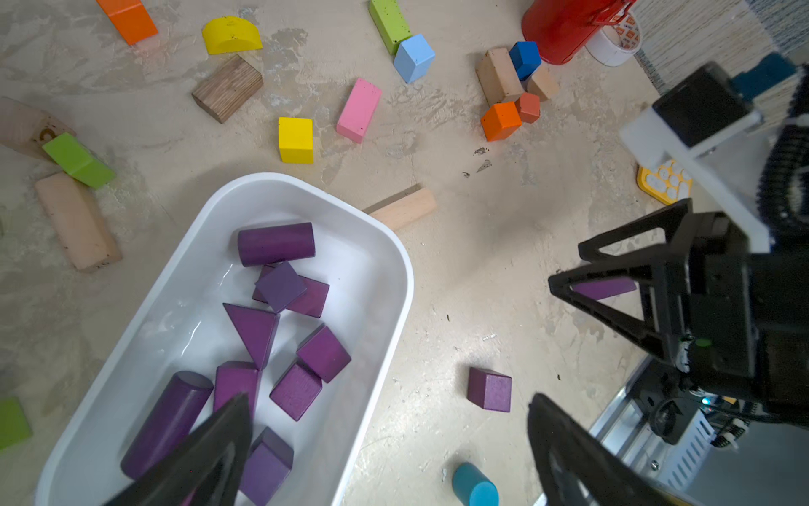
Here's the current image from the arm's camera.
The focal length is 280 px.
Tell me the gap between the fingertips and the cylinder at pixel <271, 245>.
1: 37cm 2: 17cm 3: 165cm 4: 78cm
2
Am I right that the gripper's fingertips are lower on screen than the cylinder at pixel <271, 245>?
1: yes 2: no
1
